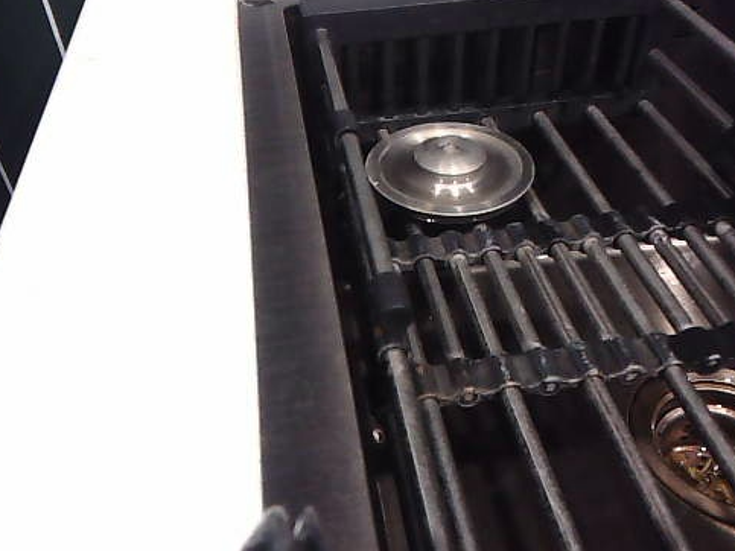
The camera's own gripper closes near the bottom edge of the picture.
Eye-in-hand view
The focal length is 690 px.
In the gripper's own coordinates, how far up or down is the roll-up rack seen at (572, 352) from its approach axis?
Down: 8.4 cm
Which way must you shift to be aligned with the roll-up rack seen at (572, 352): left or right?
Right
